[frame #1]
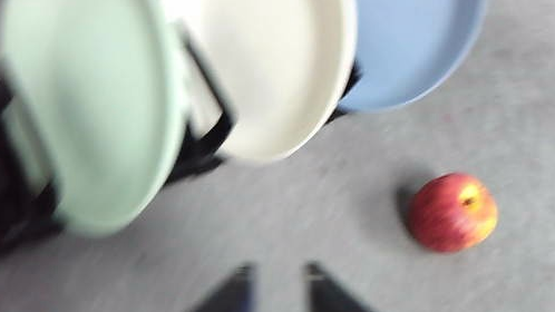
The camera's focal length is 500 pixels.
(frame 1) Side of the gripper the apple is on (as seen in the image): right
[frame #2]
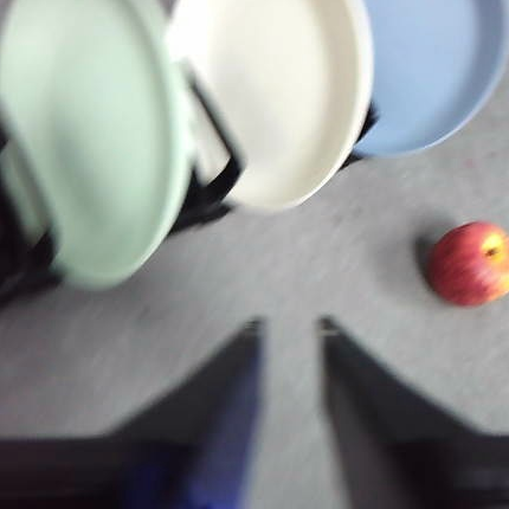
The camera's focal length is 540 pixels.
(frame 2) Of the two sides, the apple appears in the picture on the right.
